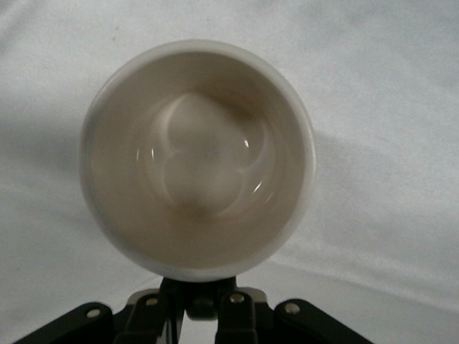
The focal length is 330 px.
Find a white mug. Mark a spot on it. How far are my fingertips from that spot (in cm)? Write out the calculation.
Where the fingertips would meet: pixel (202, 272), depth: about 16.4 cm
White mug: pixel (198, 156), depth: about 21.3 cm
Forward = object depth - fingertip depth = 21.3 - 16.4 = 4.9 cm
Right of the fingertips: about -0.6 cm
Down from the fingertips: about -5.8 cm
Distance = sqrt(forward^2 + right^2 + down^2) = sqrt(4.9^2 + (-0.6)^2 + (-5.8)^2) = 7.6 cm
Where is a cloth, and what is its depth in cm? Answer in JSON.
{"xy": [378, 36], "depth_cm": 23.6}
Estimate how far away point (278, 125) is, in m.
0.21
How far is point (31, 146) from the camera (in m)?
0.26
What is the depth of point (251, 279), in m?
0.25
